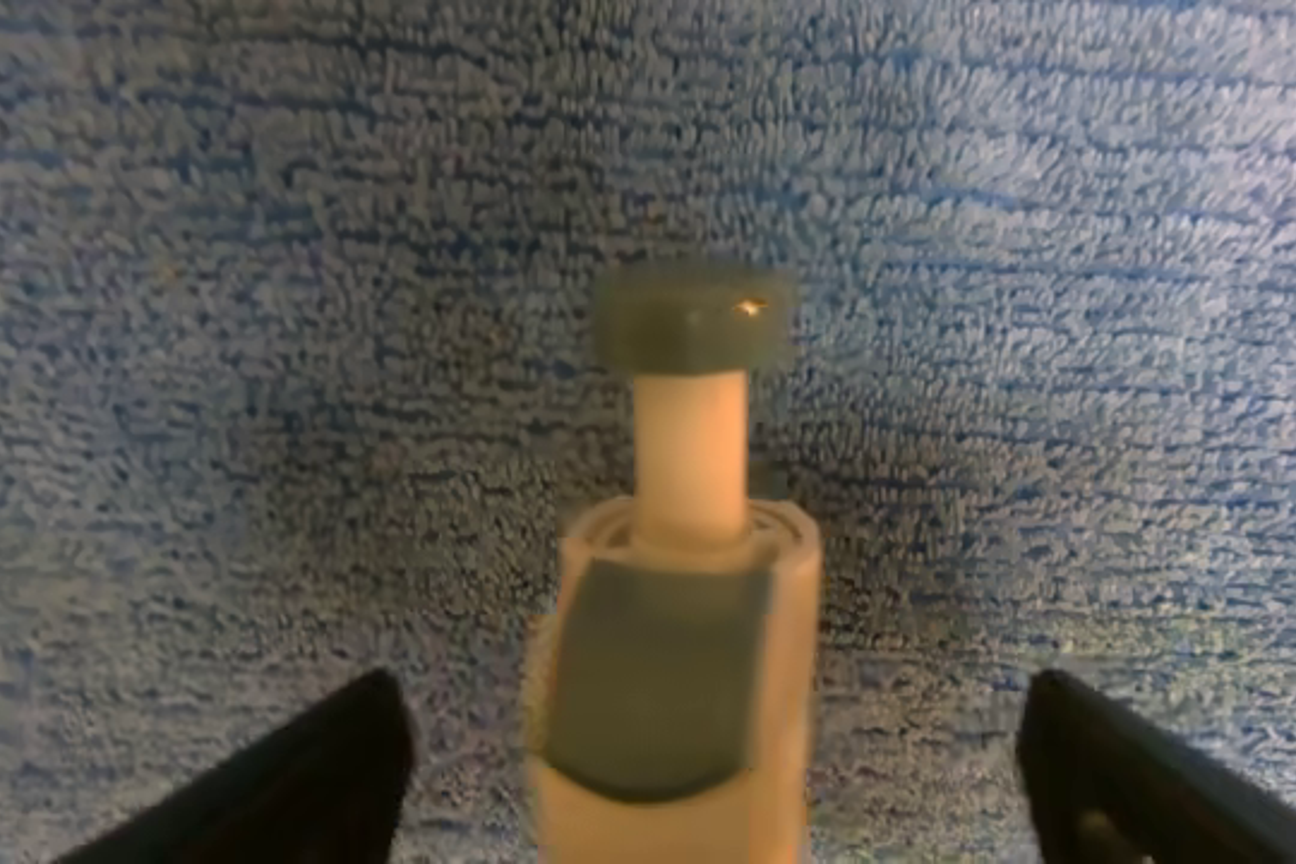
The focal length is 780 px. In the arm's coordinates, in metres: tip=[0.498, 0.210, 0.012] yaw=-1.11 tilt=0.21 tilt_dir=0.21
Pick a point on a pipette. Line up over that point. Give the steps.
Pipette: pixel (673, 697)
Going straight down, the gripper lands at: (696, 723)
Error right in the image ≈ -0.002 m
Error up in the image ≈ 0.012 m
Image right, in the arm's axes = (cos(yaw), sin(yaw)) = (cos(-1.11), sin(-1.11)) = (0.445, -0.896)
Image up, in the arm's axes = (-sin(yaw), cos(yaw)) = (0.896, 0.445)
Move = error right × image right + error up × image up = -0.002 × (0.445, -0.896) + 0.012 × (0.896, 0.445) = (0.010, 0.007) m
New position = tip + move = (0.498, 0.210) + (0.010, 0.007) = (0.508, 0.217) m
Distance to move = √(0.010² + 0.007²) = 0.012 m
Already lined up (within 0.02 m)? 0.012 < 0.02, so yes
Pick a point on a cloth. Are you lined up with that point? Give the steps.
Cloth: pixel (1143, 286)
Going straight down, the gripper lands at: (696, 723)
Error right in the image ≈ 0.054 m
Error up in the image ≈ 0.052 m
Image right, in the arm's axes = (cos(yaw), sin(yaw)) = (cos(-1.11), sin(-1.11)) = (0.445, -0.896)
Image up, in the arm's axes = (-sin(yaw), cos(yaw)) = (0.896, 0.445)
Move = error right × image right + error up × image up = 0.054 × (0.445, -0.896) + 0.052 × (0.896, 0.445) = (0.071, -0.025) m
New position = tip + move = (0.498, 0.210) + (0.071, -0.025) = (0.569, 0.185) m
Distance to move = √(0.071² + (-0.025)²) = 0.075 m
Lined up (within 0.02 m)? 0.075 ≥ 0.02, so no
